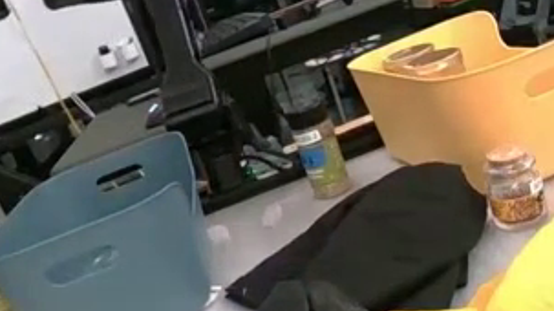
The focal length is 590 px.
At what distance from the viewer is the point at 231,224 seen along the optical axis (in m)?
0.697

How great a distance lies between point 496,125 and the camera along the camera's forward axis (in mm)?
496

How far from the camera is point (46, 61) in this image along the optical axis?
10.310 feet

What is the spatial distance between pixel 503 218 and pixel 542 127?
0.092 metres

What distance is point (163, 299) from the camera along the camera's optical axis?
482mm

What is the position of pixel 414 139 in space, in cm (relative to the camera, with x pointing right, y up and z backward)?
(13.1, 1.4, -57.8)

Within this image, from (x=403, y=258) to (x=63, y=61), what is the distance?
304.4cm

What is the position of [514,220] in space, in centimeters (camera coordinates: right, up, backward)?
(18.5, -5.1, -46.5)

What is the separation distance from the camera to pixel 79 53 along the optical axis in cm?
314.3

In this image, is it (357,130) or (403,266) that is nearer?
(403,266)

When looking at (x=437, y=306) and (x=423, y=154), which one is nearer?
(x=437, y=306)

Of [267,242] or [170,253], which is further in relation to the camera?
[267,242]

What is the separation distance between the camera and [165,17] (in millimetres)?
723

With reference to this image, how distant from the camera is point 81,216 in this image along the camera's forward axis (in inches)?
27.53

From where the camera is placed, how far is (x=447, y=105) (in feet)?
1.644

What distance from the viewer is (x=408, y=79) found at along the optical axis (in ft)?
1.715

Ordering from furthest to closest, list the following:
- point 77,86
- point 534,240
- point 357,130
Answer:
point 77,86 → point 357,130 → point 534,240

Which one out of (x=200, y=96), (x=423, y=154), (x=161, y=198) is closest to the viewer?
(x=161, y=198)

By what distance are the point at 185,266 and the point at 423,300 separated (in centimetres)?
19.6

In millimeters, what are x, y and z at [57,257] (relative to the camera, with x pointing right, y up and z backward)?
(-171, -79, -450)

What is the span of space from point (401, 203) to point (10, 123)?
3223mm

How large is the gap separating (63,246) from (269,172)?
14.49 inches

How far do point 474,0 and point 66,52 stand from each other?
2025 millimetres
